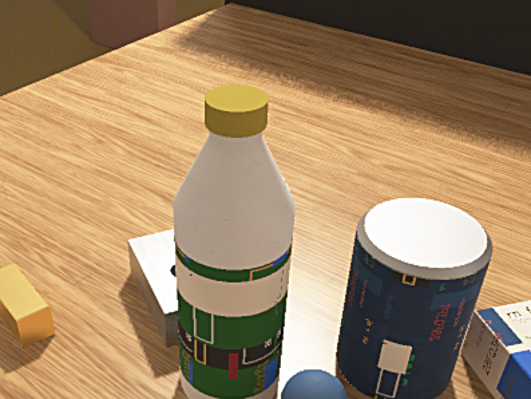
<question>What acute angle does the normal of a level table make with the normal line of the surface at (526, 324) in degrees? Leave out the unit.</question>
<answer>0</answer>
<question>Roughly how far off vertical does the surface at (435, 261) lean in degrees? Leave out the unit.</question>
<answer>88</answer>
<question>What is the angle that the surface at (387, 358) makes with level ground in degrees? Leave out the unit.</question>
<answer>90</answer>
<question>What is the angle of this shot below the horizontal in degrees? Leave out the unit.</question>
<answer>33</answer>
